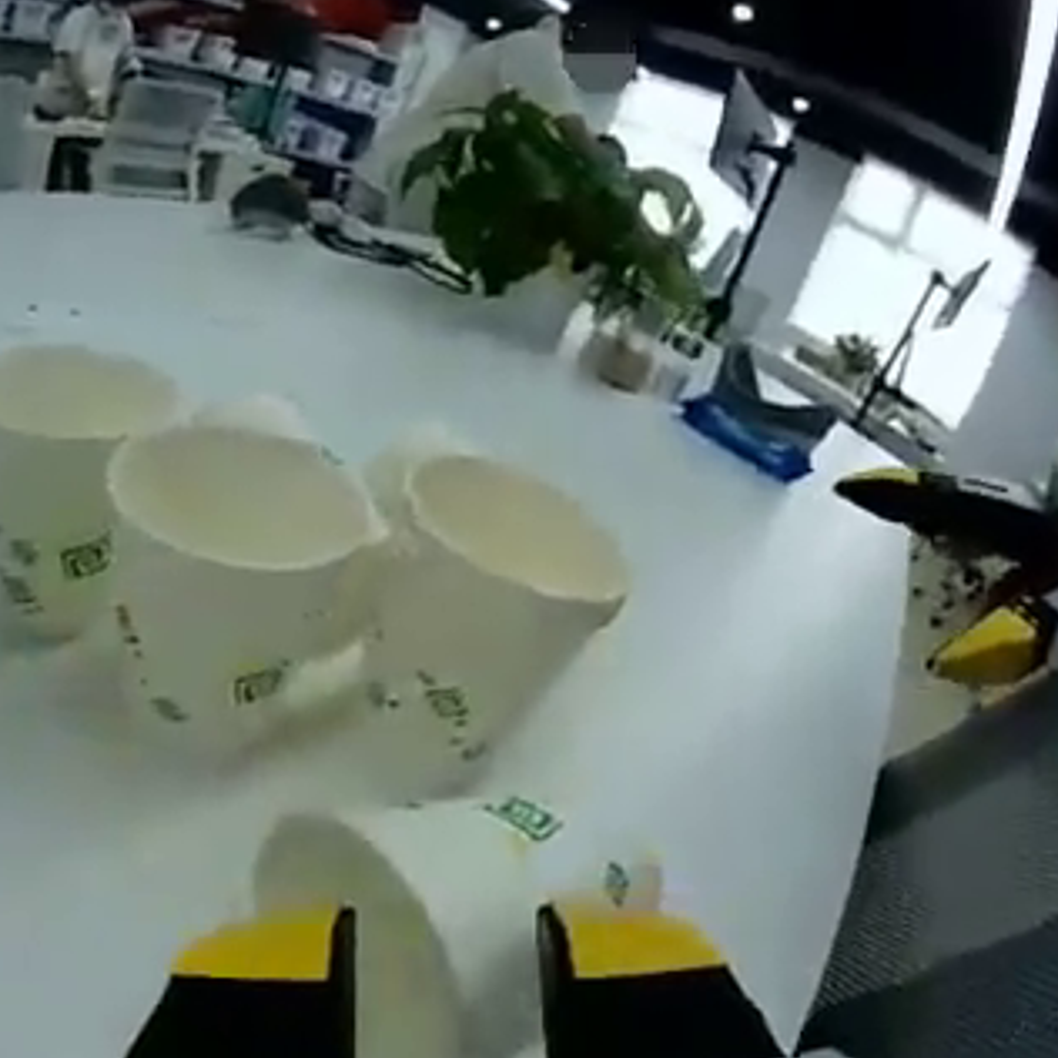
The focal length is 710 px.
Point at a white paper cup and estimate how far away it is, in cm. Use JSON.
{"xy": [473, 651], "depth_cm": 19.1}
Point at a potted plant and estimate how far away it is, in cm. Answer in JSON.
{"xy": [540, 209], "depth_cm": 72.8}
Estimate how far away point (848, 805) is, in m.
0.308
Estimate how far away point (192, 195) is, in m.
2.669
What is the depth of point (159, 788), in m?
0.197
